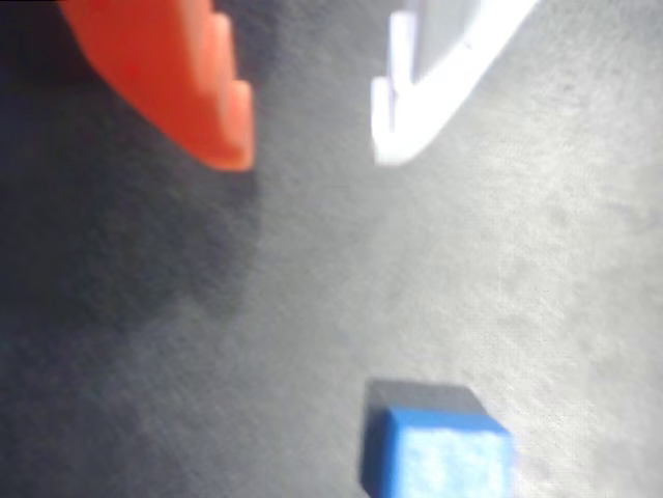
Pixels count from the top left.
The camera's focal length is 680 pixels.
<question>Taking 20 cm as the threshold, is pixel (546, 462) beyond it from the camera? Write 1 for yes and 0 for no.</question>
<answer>0</answer>
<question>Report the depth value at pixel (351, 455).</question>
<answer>15.8 cm.</answer>
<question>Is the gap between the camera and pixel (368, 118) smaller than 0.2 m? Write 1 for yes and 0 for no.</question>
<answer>1</answer>
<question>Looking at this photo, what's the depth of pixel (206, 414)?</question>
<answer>15.5 cm.</answer>
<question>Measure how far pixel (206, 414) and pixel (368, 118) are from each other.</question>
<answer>7.9 cm.</answer>
